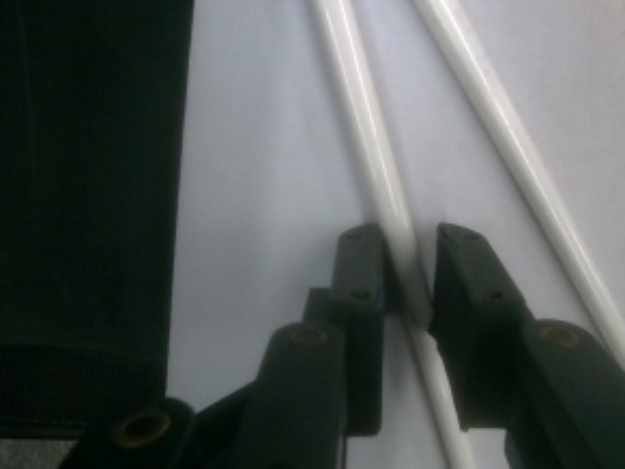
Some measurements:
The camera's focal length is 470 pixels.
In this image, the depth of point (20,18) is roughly ten centimetres.
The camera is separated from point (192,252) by eleven centimetres.
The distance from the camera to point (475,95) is ten centimetres.
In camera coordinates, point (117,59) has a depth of ten centimetres.
